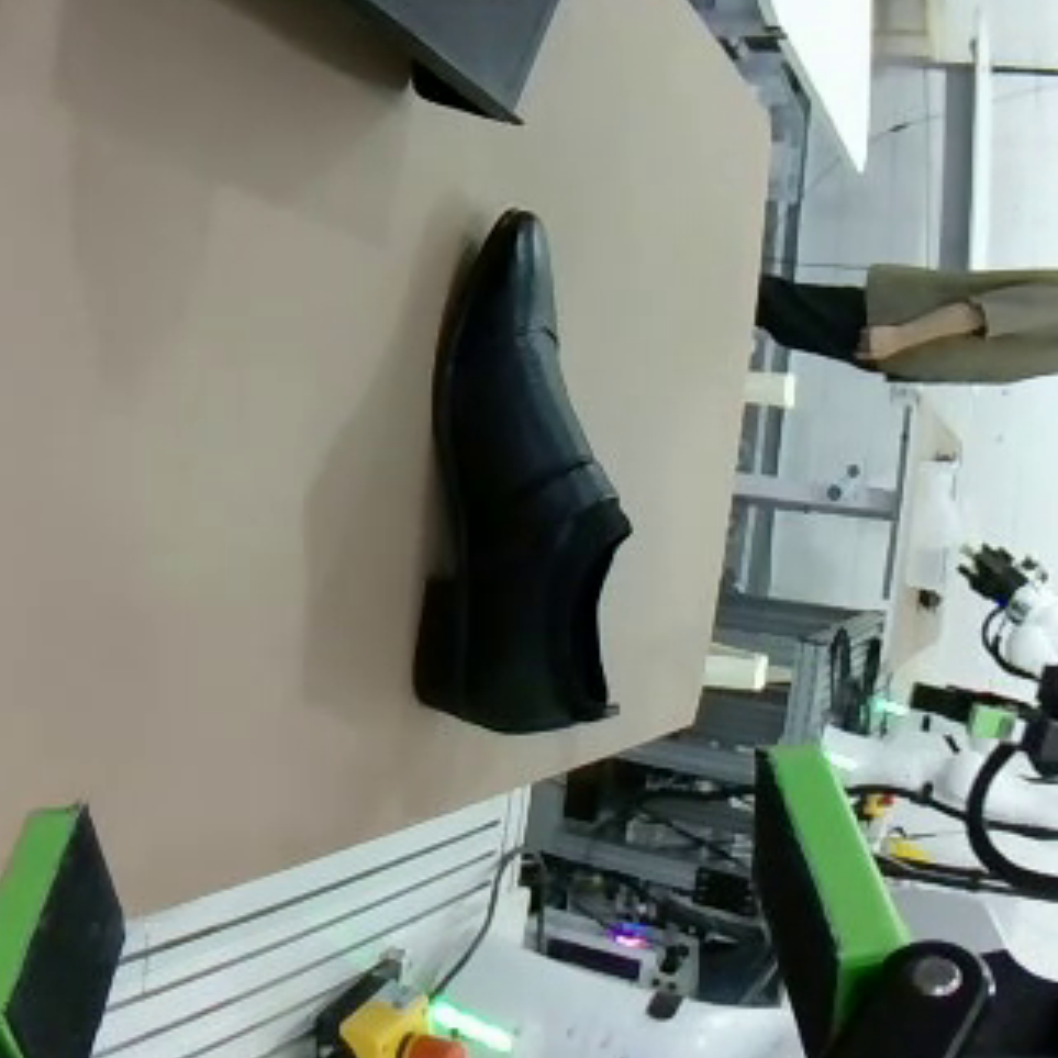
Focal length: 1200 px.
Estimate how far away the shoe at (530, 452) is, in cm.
63.7
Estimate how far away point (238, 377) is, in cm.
47.9
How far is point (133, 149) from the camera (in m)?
0.413
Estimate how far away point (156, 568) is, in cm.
45.2
